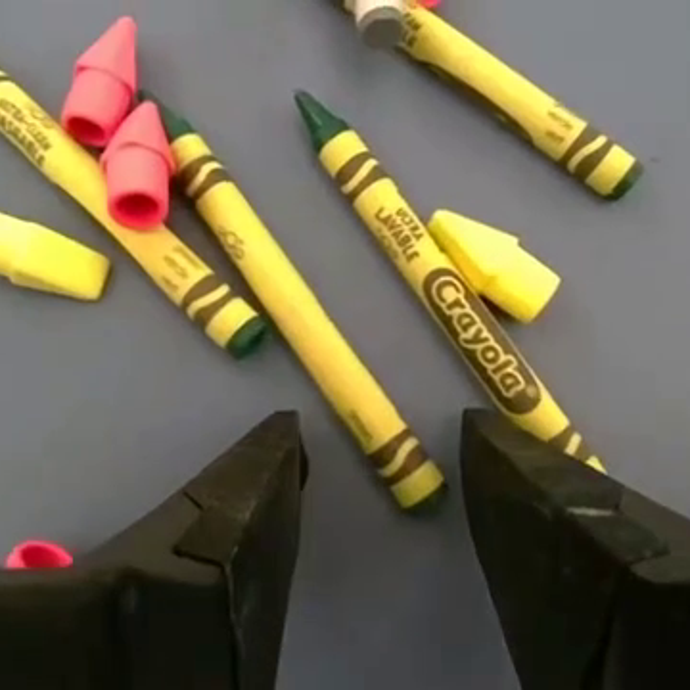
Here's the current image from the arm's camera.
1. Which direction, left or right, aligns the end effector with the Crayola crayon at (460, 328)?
right
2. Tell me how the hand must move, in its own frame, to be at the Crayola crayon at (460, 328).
0.014 m right, 0.020 m up, 0.008 m forward
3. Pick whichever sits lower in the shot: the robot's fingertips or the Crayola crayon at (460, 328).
the robot's fingertips
